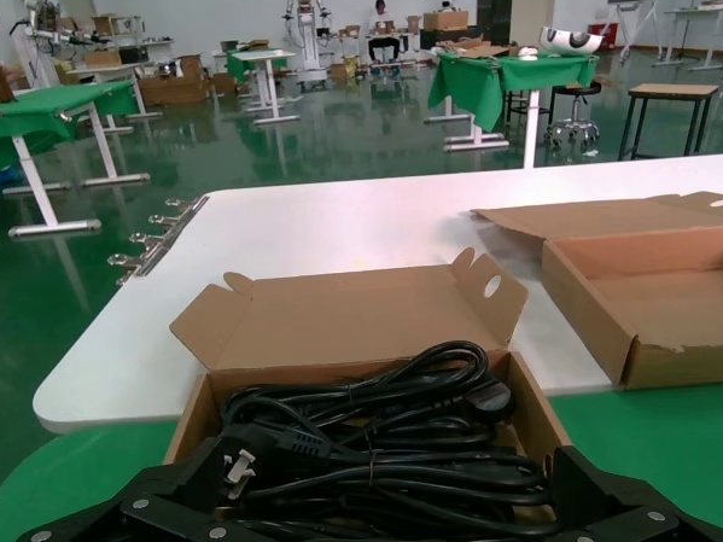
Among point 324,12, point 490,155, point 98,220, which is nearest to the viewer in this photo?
point 98,220

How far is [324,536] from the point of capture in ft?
0.80

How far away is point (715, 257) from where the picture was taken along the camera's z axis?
0.50 m

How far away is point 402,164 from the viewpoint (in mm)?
3390

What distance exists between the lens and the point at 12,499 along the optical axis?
323 millimetres

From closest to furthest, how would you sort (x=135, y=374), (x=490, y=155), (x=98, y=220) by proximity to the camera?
1. (x=135, y=374)
2. (x=98, y=220)
3. (x=490, y=155)

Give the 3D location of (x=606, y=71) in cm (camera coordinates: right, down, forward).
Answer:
(273.6, -222.3, 520.4)

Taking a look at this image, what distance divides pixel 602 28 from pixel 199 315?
22.154 ft

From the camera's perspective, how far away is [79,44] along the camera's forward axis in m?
5.12

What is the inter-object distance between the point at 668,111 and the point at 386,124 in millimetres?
2475

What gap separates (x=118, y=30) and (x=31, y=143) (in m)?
4.22

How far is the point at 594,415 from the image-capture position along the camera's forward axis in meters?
0.35

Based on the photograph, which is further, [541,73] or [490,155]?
[490,155]

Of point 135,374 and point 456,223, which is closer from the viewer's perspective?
point 135,374

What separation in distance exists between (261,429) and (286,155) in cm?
374.9

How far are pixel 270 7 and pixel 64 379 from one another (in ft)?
21.81

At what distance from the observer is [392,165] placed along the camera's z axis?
11.082 ft

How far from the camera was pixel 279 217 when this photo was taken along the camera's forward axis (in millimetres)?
716

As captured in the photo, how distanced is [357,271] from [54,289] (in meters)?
2.16

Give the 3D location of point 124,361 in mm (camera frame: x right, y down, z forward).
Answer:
(-223, 85, 445)

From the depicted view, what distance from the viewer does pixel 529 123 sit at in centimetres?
260.6

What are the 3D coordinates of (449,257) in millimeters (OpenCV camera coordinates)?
(106, -16, 570)
